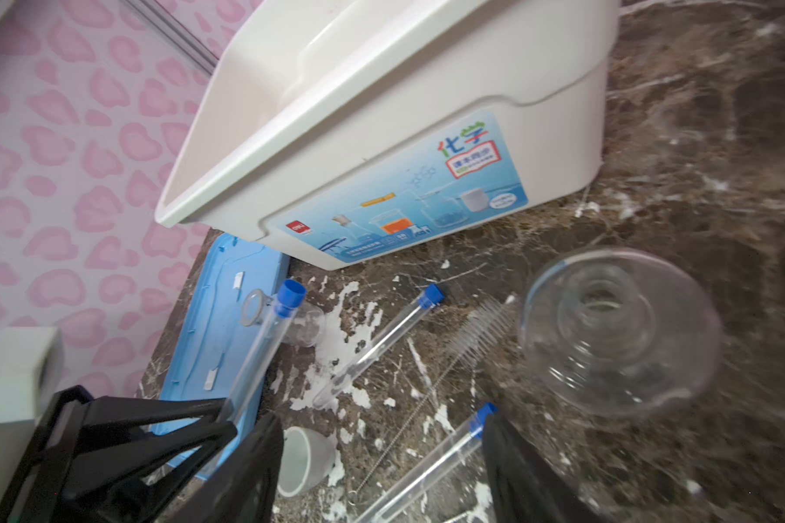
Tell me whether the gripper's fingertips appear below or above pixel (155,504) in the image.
above

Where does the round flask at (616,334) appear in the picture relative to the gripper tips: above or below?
above

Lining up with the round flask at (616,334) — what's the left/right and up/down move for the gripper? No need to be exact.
10 centimeters right / 1 centimeter up

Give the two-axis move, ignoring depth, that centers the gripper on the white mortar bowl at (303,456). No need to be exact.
6 centimeters left / 16 centimeters down

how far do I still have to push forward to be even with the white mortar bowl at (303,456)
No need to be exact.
~9 centimeters

